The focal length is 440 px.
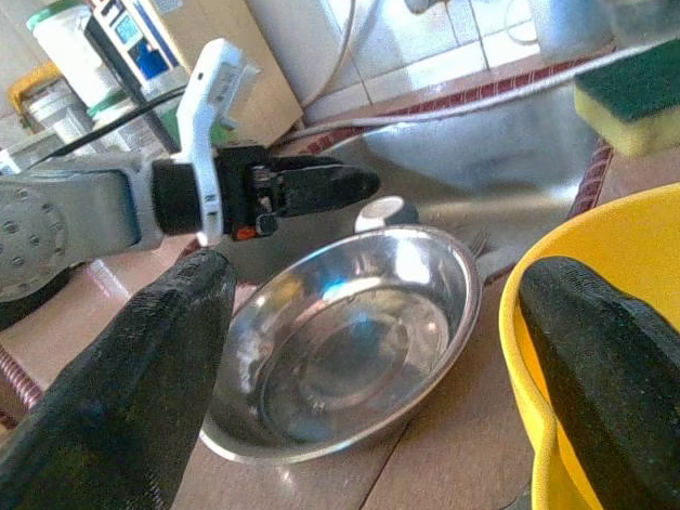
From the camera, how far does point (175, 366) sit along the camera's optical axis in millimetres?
70

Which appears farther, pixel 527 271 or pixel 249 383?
pixel 249 383

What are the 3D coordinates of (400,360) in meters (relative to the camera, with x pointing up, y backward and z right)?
(-0.050, -0.211, 0.029)

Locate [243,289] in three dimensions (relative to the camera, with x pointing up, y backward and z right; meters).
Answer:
(-0.027, -0.344, -0.076)

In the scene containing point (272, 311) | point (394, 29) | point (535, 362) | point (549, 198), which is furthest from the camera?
point (394, 29)

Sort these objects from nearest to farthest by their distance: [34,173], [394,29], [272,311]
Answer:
1. [34,173]
2. [272,311]
3. [394,29]

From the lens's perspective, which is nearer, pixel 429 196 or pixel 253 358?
pixel 253 358

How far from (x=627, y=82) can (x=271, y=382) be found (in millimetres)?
284

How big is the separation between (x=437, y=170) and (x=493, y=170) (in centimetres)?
7.3

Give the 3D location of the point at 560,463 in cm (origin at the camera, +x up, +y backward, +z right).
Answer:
(-3.4, -7.0, 3.6)

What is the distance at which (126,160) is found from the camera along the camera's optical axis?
23.4cm

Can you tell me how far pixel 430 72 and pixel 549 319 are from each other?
1.867ft

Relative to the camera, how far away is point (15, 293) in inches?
8.34

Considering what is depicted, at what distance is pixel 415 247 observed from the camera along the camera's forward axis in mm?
236

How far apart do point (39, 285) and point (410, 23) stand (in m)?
0.52

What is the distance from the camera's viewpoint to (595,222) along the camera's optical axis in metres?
0.12

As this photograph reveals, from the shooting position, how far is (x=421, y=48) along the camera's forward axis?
1.874 ft

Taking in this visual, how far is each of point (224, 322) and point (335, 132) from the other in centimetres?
57.7

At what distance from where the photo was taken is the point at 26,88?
897mm

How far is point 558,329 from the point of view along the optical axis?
0.08 m

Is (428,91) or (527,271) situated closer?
(527,271)

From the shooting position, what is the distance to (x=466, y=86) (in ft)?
1.71

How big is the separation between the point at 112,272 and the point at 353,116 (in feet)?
1.33
